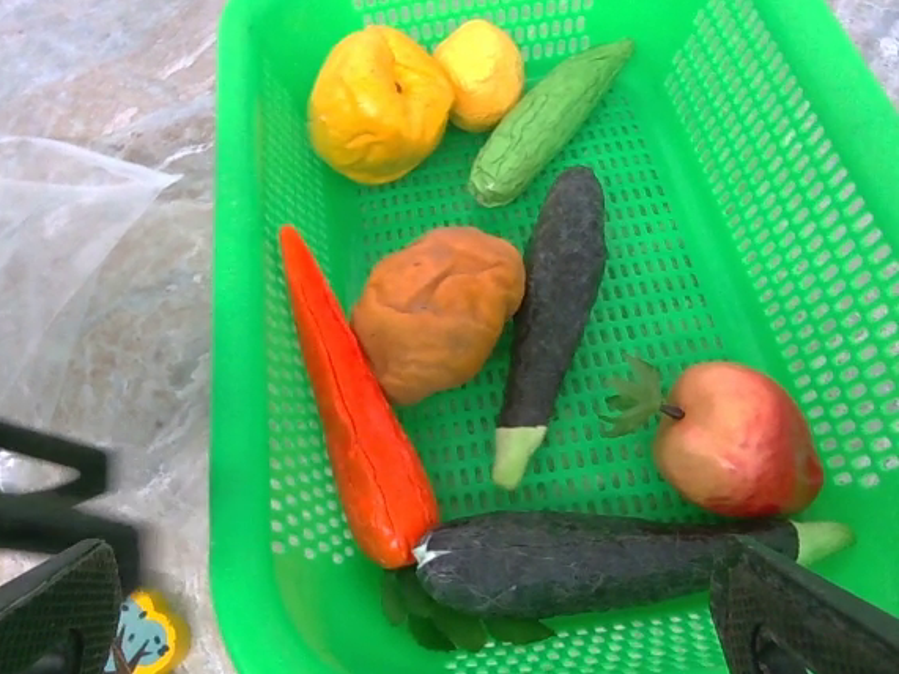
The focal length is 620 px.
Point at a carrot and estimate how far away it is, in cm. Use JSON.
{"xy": [356, 441], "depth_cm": 24.7}
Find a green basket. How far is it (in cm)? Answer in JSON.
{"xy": [235, 362], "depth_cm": 21.8}
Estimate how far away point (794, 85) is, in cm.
25.3
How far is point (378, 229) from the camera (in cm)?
34.9
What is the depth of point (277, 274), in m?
0.26
